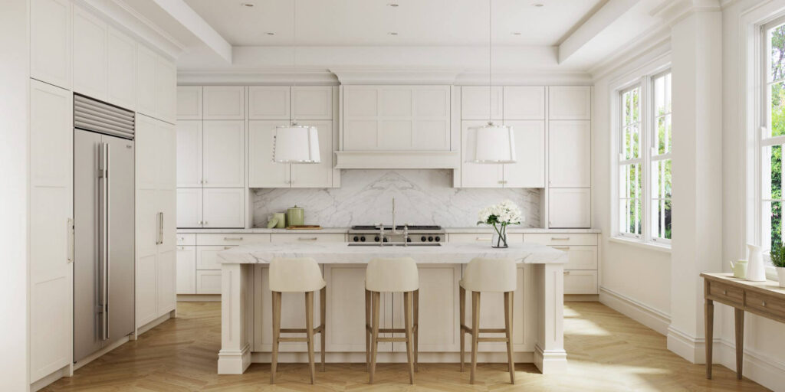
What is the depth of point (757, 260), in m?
3.229
